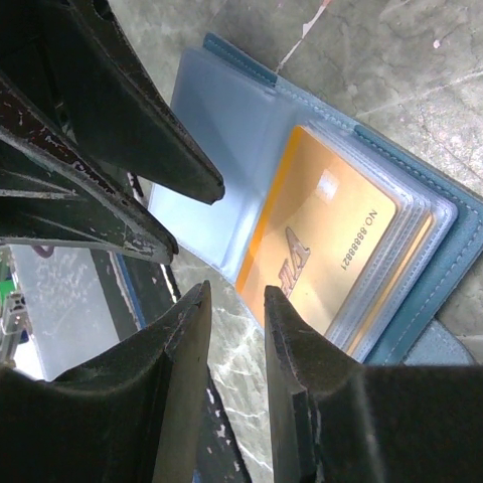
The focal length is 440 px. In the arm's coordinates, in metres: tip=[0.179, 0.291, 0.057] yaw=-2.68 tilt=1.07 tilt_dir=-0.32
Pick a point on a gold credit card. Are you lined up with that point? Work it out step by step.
Gold credit card: pixel (328, 213)
Where the gripper would land, going straight down: (304, 277)
Gap right in the image ≈ 0.011 m
Gap up in the image ≈ 0.026 m
Image right, in the arm's axes = (cos(yaw), sin(yaw)) = (cos(-2.68), sin(-2.68)) = (-0.895, -0.445)
Image up, in the arm's axes = (-sin(yaw), cos(yaw)) = (0.445, -0.895)
Move = gap right × image right + gap up × image up = 0.011 × (-0.895, -0.445) + 0.026 × (0.445, -0.895) = (0.002, -0.028) m
New position = tip + move = (0.179, 0.291) + (0.002, -0.028) = (0.181, 0.263) m
Distance to move = √(0.002² + (-0.028)²) = 0.028 m
Lined up (within 0.02 m)? 0.028 ≥ 0.02, so no
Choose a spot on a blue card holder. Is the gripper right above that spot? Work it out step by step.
Blue card holder: pixel (239, 106)
Where the gripper would land, going straight down: (304, 277)
Gap right in the image ≈ -0.041 m
Gap up in the image ≈ 0.066 m
Image right, in the arm's axes = (cos(yaw), sin(yaw)) = (cos(-2.68), sin(-2.68)) = (-0.895, -0.445)
Image up, in the arm's axes = (-sin(yaw), cos(yaw)) = (0.445, -0.895)
Move = gap right × image right + gap up × image up = -0.041 × (-0.895, -0.445) + 0.066 × (0.445, -0.895) = (0.066, -0.041) m
New position = tip + move = (0.179, 0.291) + (0.066, -0.041) = (0.245, 0.250) m
Distance to move = √(0.066² + (-0.041)²) = 0.078 m
Lined up (within 0.02 m)? 0.078 ≥ 0.02, so no
